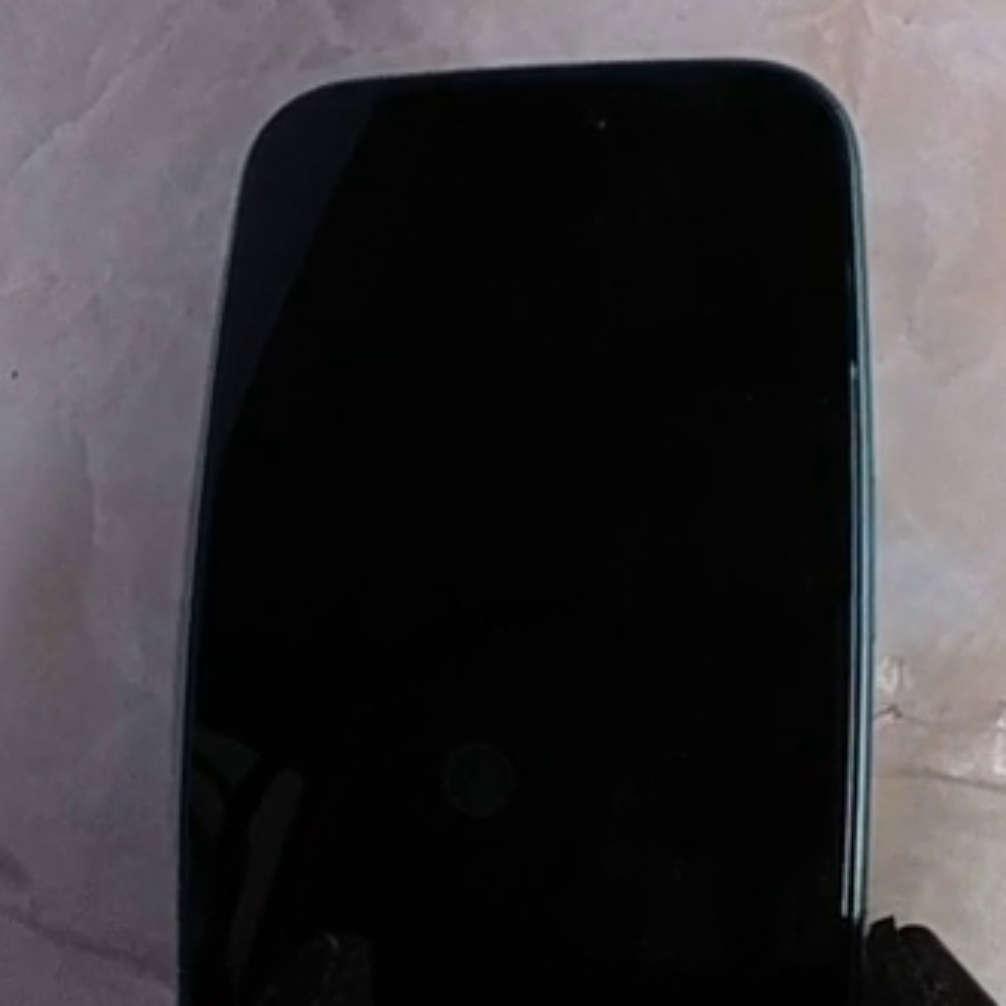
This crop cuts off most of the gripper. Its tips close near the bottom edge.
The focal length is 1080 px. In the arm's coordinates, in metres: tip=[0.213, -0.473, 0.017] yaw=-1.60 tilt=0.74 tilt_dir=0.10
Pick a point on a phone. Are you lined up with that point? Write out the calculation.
Phone: pixel (530, 609)
Where the gripper would land if lowered straight down: (622, 977)
Gap right in the picture ≈ -0.008 m
Gap up in the picture ≈ 0.038 m
Picture right, in the arm's axes = (cos(yaw), sin(yaw)) = (cos(-1.60), sin(-1.60)) = (-0.029, -1.000)
Picture up, in the arm's axes = (-sin(yaw), cos(yaw)) = (1.000, -0.029)
Move = gap right · picture right + gap up · picture up = -0.008 · (-0.029, -1.000) + 0.038 · (1.000, -0.029) = (0.038, 0.007) m
Goal = tip + move = (0.213, -0.473) + (0.038, 0.007) = (0.251, -0.466) m
Distance to move = √(0.038² + 0.007²) = 0.039 m
Lined up (within 0.02 m)? 0.039 ≥ 0.02, so no
